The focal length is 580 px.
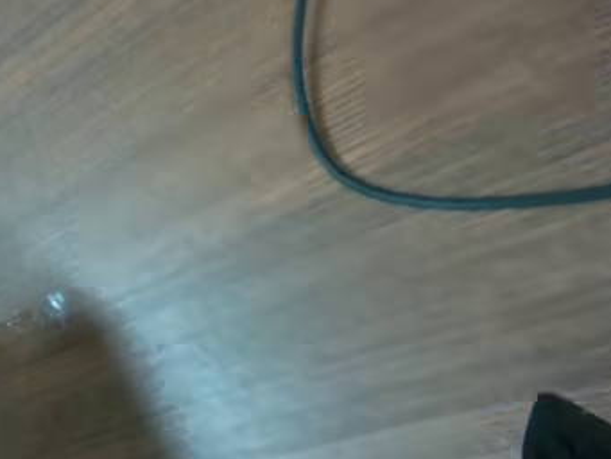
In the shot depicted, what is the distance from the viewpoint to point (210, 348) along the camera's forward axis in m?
0.22

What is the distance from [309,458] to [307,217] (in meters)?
0.08

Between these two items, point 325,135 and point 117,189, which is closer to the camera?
point 325,135

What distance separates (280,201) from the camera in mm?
220

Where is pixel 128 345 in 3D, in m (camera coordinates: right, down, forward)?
(-0.074, 0.048, 0.236)

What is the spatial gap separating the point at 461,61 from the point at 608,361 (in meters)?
0.10

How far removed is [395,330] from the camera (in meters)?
0.20

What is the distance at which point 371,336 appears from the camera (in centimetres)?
19.8

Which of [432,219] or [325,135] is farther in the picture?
[325,135]

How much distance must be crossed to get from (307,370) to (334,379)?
0.01 meters

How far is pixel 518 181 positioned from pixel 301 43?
98mm

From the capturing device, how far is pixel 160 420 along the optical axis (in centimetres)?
22.4

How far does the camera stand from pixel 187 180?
0.24 metres

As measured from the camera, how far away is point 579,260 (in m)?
0.18

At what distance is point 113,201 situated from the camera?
0.830 feet

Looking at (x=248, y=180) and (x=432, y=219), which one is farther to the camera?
(x=248, y=180)

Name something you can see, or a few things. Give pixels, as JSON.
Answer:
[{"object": "thin black charger cable", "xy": [298, 65]}]

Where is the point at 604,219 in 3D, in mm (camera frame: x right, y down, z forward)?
(86, -3, 177)
